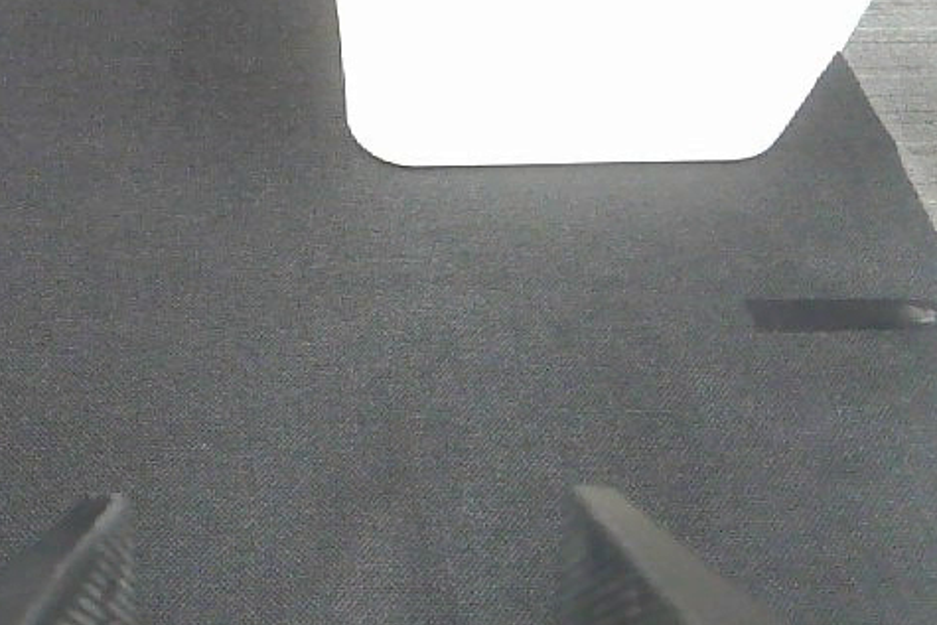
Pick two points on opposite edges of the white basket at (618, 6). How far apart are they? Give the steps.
Real size ≈ 20.6 cm
Edges: (338, 16), (861, 16)
Size in pixels = 861 - 338 = 523 px
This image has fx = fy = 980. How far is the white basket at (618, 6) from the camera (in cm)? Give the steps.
Depth = focal length · real size / size in pixels = 980 · 20.6 / 523 = 38.6 cm
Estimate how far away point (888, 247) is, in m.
0.449
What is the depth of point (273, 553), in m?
0.362
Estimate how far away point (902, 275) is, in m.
0.441
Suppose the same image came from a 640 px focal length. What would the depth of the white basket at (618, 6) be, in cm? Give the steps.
Depth = focal length · real size / size in pixels = 640 · 20.6 / 523 = 25.2 cm
